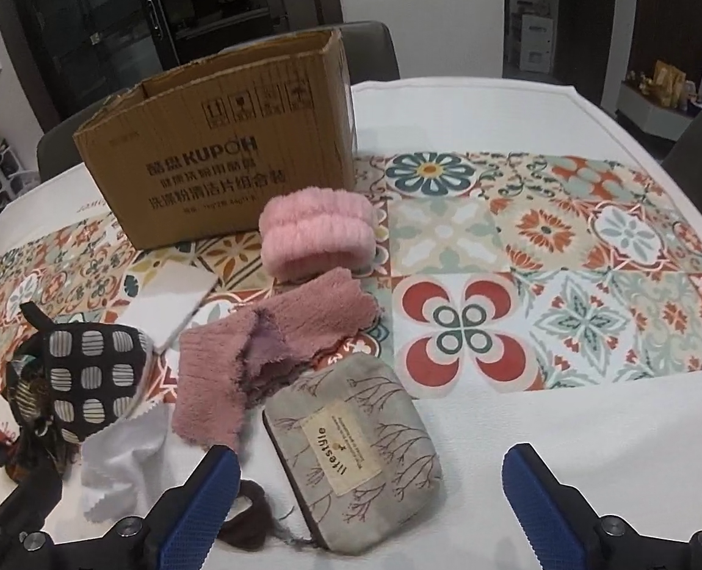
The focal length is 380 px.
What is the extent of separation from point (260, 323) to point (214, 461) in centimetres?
14.4

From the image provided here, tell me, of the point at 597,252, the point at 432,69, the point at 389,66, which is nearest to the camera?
the point at 597,252

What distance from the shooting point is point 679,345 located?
0.198 m

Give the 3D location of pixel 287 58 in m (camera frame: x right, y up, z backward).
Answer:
(-0.044, 0.154, -0.218)

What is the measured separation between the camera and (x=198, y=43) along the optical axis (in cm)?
276.3

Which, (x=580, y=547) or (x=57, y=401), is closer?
(x=580, y=547)

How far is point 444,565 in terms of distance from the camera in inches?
5.66

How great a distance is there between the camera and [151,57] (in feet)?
4.278

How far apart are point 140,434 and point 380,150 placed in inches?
14.44

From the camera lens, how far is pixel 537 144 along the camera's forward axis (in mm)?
398

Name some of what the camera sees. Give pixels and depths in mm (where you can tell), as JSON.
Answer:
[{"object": "dark hair tie", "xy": [243, 519]}, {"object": "grey pouch", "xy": [359, 461], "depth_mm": 175}]

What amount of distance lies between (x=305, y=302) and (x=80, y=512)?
22.8 cm

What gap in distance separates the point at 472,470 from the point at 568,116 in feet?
1.735

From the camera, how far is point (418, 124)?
17.88 inches

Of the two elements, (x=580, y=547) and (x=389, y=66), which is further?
(x=389, y=66)

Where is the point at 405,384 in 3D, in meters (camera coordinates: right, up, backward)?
(0.032, -0.059, -0.217)

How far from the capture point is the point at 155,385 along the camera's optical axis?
0.800 ft

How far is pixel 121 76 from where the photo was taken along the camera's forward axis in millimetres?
1348
